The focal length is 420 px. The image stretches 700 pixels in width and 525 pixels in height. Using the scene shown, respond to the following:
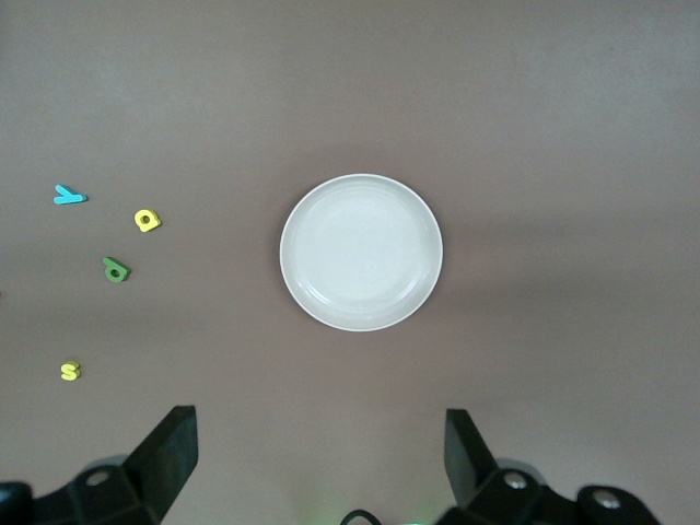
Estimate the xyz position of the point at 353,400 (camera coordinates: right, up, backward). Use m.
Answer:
(0.002, -0.193, -0.599)

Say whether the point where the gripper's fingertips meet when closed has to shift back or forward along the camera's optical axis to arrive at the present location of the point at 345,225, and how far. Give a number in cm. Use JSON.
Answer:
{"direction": "forward", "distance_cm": 36.1}

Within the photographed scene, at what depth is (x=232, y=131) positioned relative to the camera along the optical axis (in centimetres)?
49.7

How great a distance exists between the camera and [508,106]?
49.6 centimetres

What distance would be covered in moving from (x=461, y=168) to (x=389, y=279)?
16.2 cm

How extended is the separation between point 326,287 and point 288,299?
2.14 inches

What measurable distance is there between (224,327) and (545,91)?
0.495 metres

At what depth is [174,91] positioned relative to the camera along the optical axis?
1.587 ft

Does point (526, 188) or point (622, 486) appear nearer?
point (526, 188)

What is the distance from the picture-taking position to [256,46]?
47.3 cm

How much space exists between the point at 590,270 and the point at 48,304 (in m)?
0.713

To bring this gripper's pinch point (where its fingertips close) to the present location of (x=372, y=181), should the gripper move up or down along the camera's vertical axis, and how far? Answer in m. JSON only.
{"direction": "up", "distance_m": 0.158}

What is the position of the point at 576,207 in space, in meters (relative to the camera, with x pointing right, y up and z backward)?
(0.282, 0.072, -0.529)

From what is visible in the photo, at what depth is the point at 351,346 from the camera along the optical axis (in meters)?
0.576

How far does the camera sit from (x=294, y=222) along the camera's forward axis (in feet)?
1.671

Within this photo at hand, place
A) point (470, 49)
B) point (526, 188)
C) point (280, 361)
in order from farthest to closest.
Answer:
point (280, 361) > point (526, 188) > point (470, 49)

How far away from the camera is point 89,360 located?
574 mm

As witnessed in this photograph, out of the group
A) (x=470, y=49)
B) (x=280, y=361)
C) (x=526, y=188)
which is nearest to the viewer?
(x=470, y=49)

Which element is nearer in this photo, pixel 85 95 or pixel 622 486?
pixel 85 95

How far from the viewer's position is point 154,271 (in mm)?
542

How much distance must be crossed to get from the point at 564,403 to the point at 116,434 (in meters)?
0.649

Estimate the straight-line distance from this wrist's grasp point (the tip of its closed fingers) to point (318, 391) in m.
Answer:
0.447

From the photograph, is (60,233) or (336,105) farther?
(60,233)

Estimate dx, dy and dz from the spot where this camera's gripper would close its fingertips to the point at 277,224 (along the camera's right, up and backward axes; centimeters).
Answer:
(-8.3, 10.9, -36.5)

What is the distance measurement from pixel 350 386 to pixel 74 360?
0.380m

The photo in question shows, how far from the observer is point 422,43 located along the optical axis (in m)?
0.476

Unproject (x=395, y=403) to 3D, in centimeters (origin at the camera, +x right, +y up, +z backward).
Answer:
(6.1, -19.7, -60.1)
